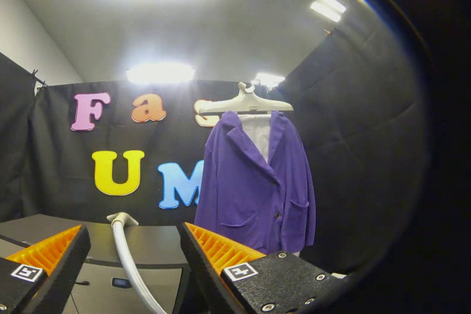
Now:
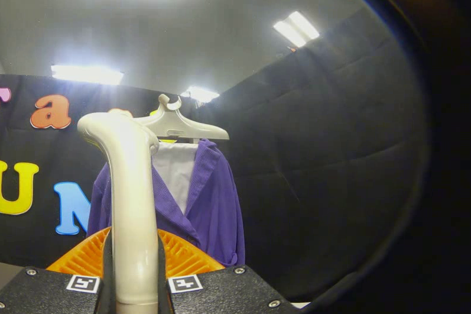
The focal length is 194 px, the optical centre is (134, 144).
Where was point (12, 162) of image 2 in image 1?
[121, 151]
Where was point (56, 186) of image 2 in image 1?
[159, 167]
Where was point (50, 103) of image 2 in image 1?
[146, 101]
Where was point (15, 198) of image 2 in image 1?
[124, 181]
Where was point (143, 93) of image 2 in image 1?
[219, 84]
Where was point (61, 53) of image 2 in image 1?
[132, 58]
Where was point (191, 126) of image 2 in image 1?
[264, 102]
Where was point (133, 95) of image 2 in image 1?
[211, 87]
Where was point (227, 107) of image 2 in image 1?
[292, 88]
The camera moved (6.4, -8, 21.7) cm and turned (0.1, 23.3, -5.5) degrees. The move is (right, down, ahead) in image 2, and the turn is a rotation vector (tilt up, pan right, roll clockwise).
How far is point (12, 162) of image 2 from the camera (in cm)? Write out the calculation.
Match in image 1: (121, 151)
Lens distortion: too large to triangulate
Estimated depth ≈ 81.0 cm
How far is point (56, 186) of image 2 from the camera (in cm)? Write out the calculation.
Match in image 1: (159, 167)
Lens distortion: too large to triangulate
Estimated depth ≈ 86.3 cm
